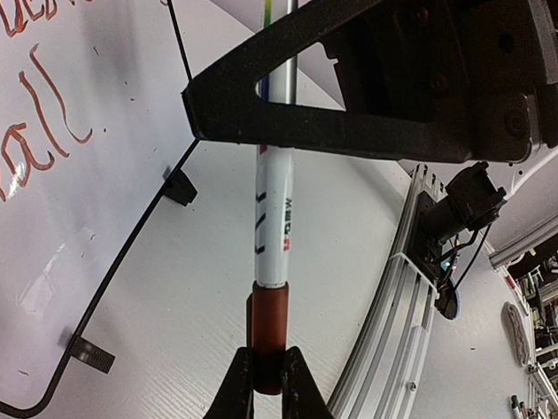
For the surface at <415, 181> versus the surface at <368, 50>, the deeper object is the surface at <415, 181>.
The scene depth at the surface at <175, 332> is 20.4cm.
From the camera's viewpoint, the farther of the surface at <397, 50> and the surface at <515, 221> is the surface at <515, 221>.
The image puts the surface at <444, 149> at a depth of 7.5cm.
The depth of the surface at <279, 346> is 8.8cm.
